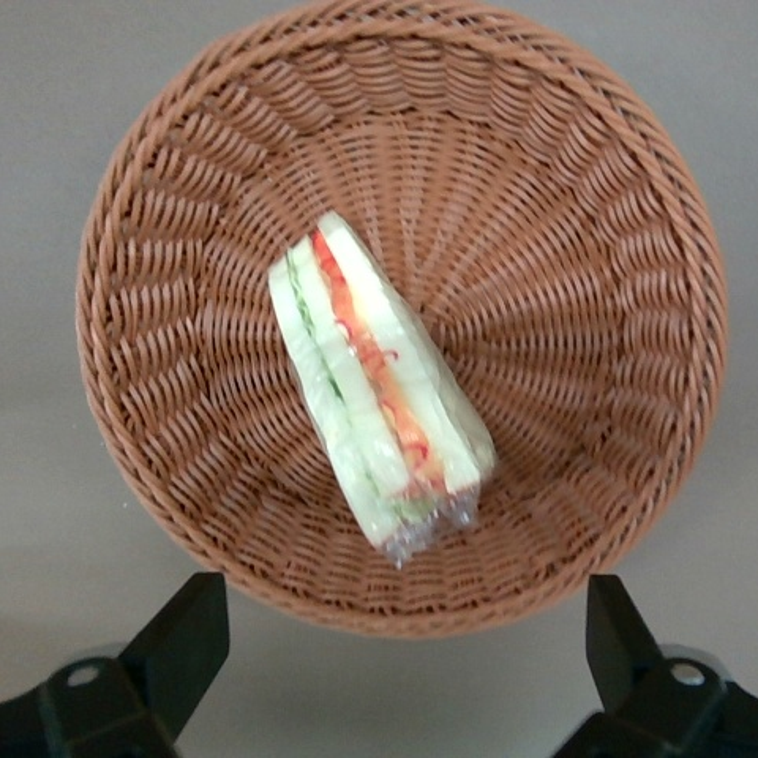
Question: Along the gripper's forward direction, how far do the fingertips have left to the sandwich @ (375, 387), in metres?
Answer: 0.081 metres from the fingertips.

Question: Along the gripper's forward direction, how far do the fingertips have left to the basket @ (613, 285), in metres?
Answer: 0.162 metres from the fingertips.

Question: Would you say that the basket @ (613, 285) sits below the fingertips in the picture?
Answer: No.

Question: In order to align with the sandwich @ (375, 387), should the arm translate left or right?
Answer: Left.

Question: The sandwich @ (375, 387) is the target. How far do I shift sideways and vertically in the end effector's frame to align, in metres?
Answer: It's 0.019 metres to the left and 0.039 metres up.

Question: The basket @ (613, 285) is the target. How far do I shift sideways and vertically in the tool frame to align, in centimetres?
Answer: In the tool frame, pointing the fingers straight at the basket @ (613, 285) calls for a shift of 9.2 centimetres to the right and 7.9 centimetres up.

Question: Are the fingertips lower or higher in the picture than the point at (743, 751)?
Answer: In the picture, the fingertips appear higher than the point at (743, 751).

